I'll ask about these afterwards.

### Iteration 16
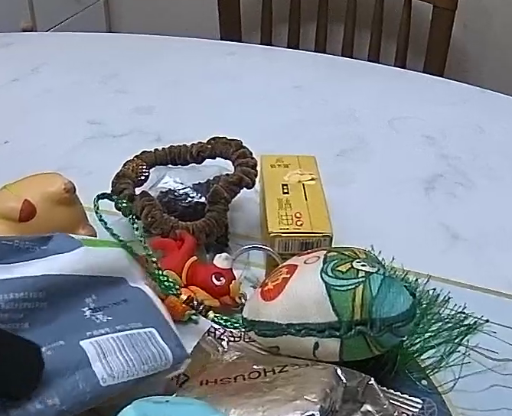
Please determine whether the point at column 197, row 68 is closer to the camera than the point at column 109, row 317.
no
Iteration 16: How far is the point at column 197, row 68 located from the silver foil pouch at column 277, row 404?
approximately 39 cm
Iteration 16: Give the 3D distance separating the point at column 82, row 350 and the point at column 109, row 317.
approximately 2 cm

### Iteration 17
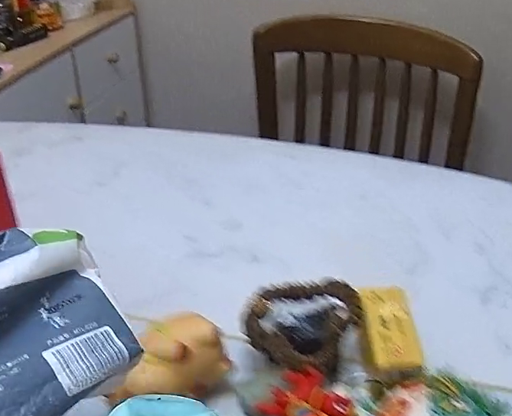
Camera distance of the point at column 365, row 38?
approximately 106 cm
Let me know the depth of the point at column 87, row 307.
approximately 21 cm

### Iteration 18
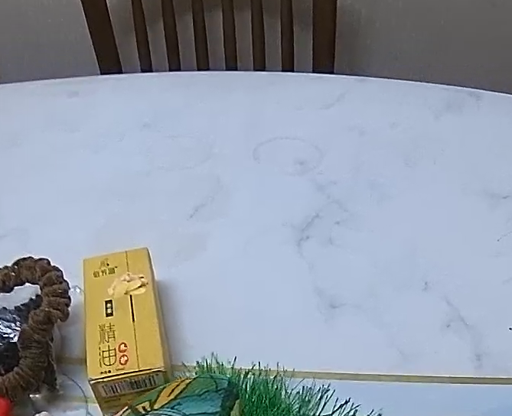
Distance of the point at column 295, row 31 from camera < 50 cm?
no

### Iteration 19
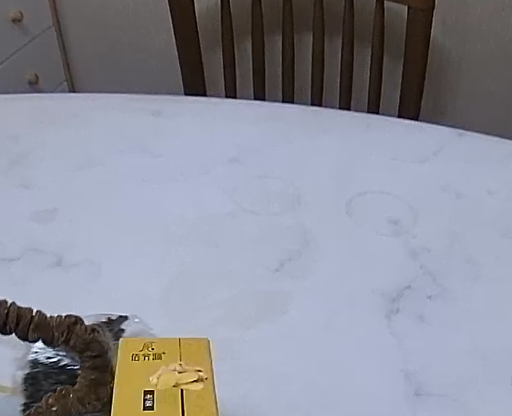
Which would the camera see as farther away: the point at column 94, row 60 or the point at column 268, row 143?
the point at column 94, row 60
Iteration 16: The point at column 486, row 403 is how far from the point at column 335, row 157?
approximately 20 cm

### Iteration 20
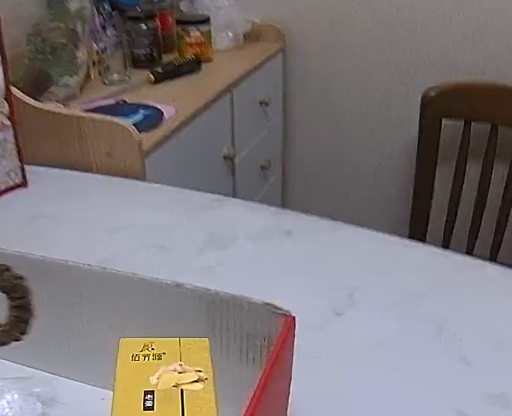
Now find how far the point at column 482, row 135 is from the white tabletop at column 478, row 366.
approximately 71 cm
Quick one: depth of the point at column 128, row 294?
approximately 34 cm
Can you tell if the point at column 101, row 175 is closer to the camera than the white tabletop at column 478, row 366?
no
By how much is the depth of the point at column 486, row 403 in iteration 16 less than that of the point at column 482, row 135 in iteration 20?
80 cm
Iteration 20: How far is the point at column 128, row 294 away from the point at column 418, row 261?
approximately 31 cm
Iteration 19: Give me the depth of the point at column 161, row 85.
approximately 119 cm
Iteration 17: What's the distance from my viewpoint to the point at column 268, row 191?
approximately 54 cm
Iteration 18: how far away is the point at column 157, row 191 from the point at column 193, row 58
approximately 77 cm
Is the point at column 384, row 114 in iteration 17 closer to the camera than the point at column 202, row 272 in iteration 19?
no
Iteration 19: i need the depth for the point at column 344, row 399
approximately 23 cm
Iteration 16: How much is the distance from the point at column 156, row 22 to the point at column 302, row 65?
approximately 82 cm
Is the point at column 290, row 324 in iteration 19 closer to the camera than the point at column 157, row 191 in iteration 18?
yes
